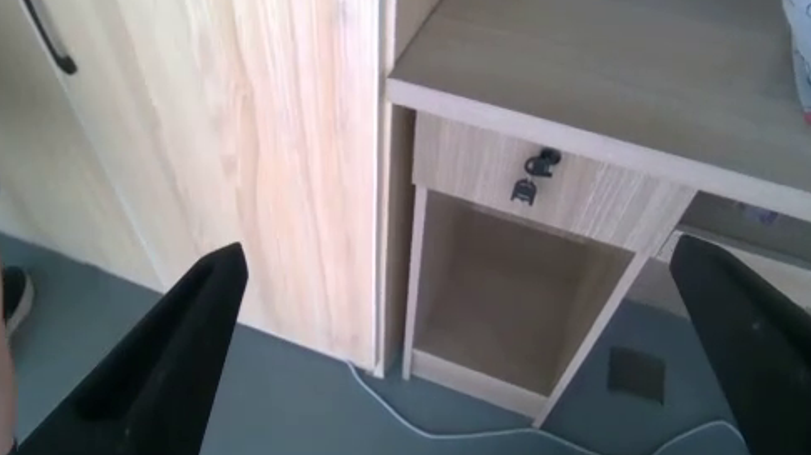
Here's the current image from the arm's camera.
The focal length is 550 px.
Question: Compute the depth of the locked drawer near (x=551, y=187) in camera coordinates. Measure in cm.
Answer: 56.3 centimeters.

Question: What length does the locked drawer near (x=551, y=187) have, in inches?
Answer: 10.8 inches.

